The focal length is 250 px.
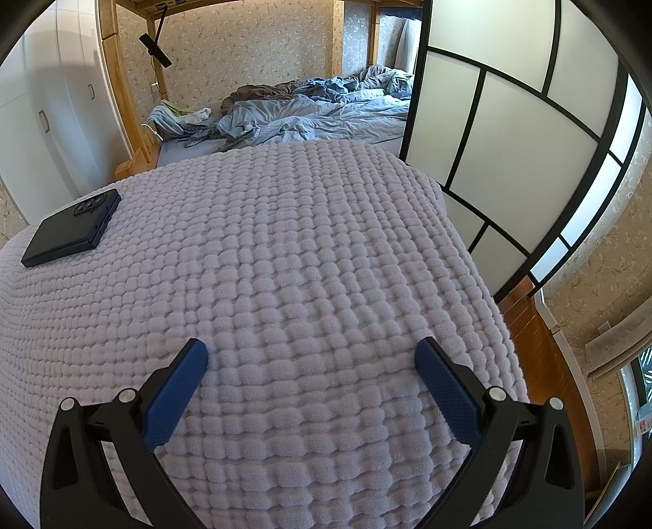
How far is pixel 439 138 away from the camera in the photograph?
0.830 metres

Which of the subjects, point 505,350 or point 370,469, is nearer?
point 370,469

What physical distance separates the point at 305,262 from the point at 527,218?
3.331 feet

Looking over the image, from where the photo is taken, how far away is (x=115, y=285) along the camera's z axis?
5.26 inches

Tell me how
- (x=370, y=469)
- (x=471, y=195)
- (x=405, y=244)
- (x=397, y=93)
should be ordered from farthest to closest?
(x=397, y=93)
(x=471, y=195)
(x=405, y=244)
(x=370, y=469)

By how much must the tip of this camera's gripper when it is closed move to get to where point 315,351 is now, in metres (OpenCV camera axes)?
(-0.001, -0.002, -0.017)

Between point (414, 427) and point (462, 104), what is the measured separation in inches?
40.50

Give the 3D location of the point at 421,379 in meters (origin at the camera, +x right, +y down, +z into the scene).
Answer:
(0.050, 0.048, 0.103)

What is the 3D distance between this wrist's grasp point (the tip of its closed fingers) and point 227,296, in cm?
5.4

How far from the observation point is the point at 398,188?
18.9 cm

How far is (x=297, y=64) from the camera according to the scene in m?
1.924

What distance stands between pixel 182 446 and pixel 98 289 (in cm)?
12.8

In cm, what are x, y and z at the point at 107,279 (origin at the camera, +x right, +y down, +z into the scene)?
(-15.0, 0.2, 13.7)

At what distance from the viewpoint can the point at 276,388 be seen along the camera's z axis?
0.102 meters

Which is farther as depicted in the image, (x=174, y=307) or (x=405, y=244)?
(x=405, y=244)

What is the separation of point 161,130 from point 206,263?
1.601m

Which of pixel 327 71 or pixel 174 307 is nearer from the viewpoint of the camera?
pixel 174 307

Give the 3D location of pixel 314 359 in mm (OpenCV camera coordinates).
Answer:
(0, 38, 110)

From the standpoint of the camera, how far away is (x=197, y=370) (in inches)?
3.86

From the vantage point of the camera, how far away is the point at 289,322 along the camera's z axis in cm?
12.1

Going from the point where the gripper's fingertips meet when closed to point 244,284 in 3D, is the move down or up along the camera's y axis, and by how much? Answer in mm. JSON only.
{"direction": "up", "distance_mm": 32}

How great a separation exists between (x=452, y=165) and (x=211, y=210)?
1.032 metres

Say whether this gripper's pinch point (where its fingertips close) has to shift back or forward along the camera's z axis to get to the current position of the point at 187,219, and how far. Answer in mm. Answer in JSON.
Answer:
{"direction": "forward", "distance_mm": 37}

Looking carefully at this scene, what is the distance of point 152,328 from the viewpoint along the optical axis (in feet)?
0.385

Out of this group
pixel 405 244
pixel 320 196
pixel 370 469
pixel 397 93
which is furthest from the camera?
pixel 397 93

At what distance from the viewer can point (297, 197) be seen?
180mm

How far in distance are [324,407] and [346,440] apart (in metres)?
0.018
